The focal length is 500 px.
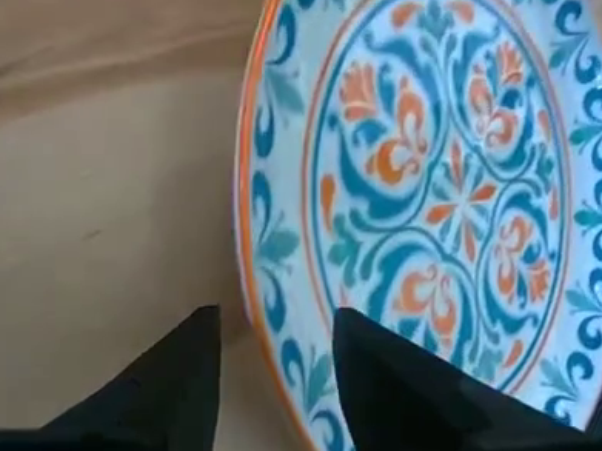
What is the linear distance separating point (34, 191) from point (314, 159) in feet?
0.214

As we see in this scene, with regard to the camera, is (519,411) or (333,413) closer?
(519,411)

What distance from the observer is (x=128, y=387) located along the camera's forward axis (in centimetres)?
6.4

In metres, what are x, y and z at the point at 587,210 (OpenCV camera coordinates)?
(0.111, -0.006, 0.211)

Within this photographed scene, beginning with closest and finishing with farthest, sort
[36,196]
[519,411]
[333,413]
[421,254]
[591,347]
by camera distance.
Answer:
[519,411] < [36,196] < [333,413] < [421,254] < [591,347]

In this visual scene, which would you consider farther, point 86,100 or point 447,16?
point 447,16

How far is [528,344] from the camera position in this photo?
188mm

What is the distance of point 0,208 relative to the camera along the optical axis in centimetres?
8.8

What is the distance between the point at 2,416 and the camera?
3.44 inches

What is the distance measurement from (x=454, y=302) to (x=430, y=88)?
6.7 centimetres

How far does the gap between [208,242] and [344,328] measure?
41mm

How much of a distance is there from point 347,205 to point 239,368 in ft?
0.167

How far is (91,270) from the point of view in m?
0.100

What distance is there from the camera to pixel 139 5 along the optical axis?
4.27 inches

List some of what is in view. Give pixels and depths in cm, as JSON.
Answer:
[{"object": "plate", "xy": [436, 190], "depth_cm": 16.2}]

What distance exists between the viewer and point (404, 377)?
74 millimetres

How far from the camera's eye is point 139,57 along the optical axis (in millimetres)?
108

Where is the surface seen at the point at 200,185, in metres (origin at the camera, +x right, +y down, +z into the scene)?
(-0.024, -0.010, 0.118)
